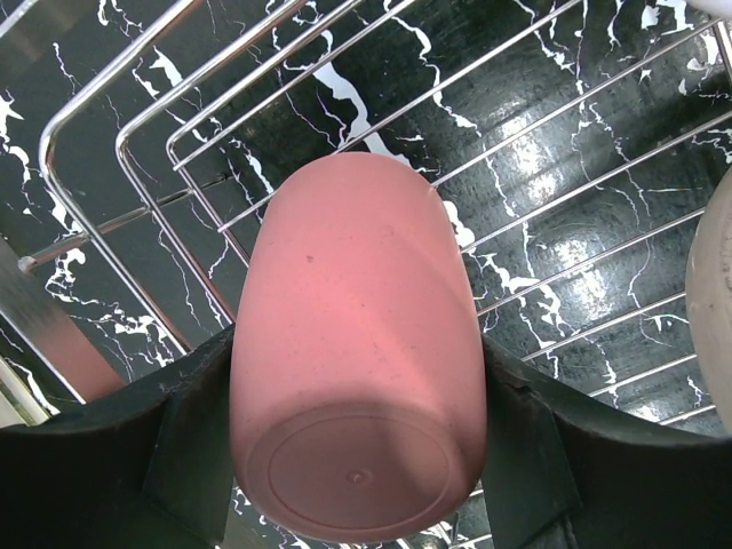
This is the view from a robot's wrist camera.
3D distance between the surface at column 551, row 397 and the surface at column 222, row 360:
7.5 cm
camera depth of the surface at column 443, row 111:
18.9 cm
lens-to-surface at column 551, row 397 distance:
8.7 cm
the surface at column 352, row 406 distance to camera:
8.1 cm
